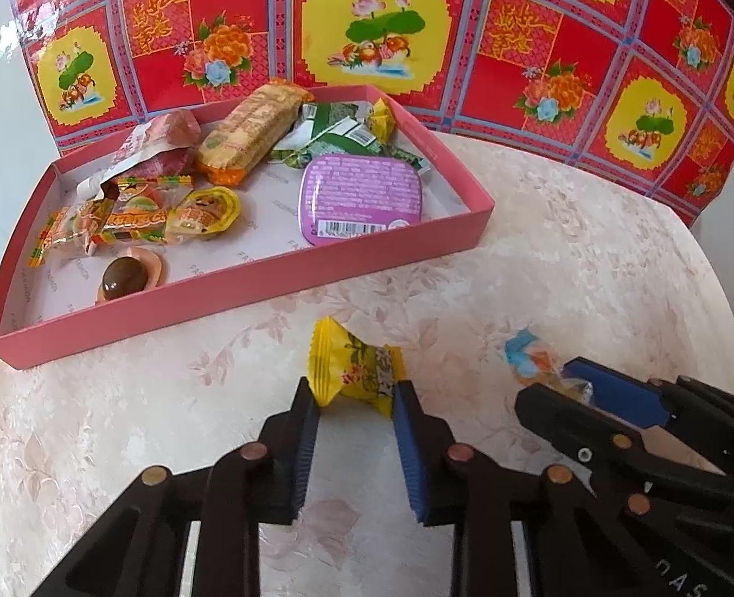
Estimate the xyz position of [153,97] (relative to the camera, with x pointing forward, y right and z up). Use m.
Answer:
(0.218, -0.194, 0.188)

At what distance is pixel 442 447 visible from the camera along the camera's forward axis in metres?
0.082

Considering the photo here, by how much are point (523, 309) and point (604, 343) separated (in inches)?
2.36

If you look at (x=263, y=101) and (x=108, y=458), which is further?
(x=263, y=101)

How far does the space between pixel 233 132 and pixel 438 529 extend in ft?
0.781

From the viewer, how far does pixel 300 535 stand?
3.74 inches

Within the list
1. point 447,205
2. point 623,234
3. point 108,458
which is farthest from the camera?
point 623,234

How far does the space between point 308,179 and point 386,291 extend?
0.065m

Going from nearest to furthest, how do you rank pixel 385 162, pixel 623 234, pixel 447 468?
pixel 447 468 → pixel 385 162 → pixel 623 234

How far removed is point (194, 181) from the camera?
0.612 ft

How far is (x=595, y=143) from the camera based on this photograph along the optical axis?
25.5 cm

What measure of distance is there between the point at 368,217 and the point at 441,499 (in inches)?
4.81

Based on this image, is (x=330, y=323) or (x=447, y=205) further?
(x=447, y=205)

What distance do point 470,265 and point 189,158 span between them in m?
0.181

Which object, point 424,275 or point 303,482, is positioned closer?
point 303,482

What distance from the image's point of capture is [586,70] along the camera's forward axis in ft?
0.638

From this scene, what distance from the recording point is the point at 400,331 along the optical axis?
0.147 metres

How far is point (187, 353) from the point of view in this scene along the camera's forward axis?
128 millimetres

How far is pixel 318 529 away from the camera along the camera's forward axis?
0.320 feet

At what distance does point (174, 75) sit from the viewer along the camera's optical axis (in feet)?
0.672

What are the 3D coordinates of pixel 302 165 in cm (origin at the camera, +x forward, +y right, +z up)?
(18.3, -3.7, 7.9)

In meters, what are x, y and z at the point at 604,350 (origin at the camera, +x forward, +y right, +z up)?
(0.155, 0.138, -0.029)

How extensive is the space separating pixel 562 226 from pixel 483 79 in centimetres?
13.9
